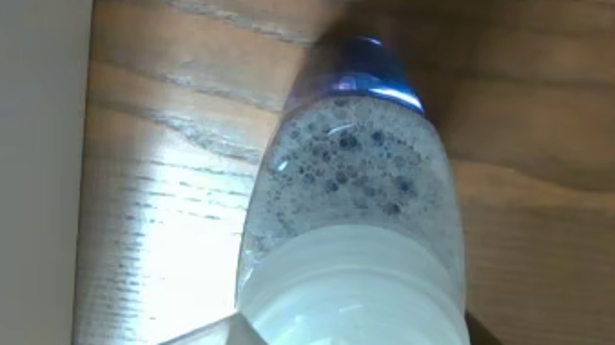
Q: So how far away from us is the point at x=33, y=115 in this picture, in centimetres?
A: About 17.6 centimetres from the camera.
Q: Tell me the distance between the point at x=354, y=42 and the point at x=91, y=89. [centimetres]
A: It's about 9.2 centimetres.
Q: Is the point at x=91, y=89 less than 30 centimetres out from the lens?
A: Yes.
